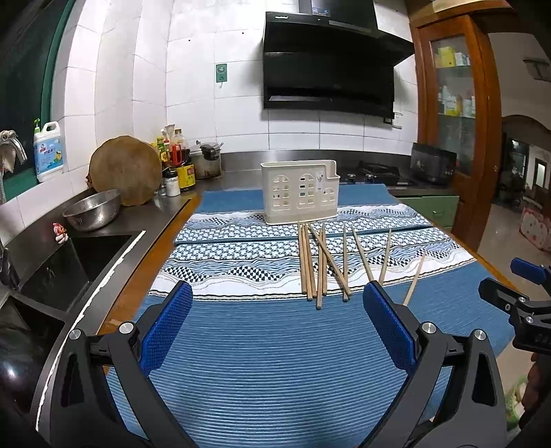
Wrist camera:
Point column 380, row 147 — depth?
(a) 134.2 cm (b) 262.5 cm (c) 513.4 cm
a
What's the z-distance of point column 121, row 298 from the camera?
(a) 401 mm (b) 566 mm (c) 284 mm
c
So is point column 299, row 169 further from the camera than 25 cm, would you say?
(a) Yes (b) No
a
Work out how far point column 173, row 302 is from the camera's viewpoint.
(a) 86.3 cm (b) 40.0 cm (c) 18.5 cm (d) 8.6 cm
d
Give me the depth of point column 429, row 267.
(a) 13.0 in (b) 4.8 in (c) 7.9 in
a
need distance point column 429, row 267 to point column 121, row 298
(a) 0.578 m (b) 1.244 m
a
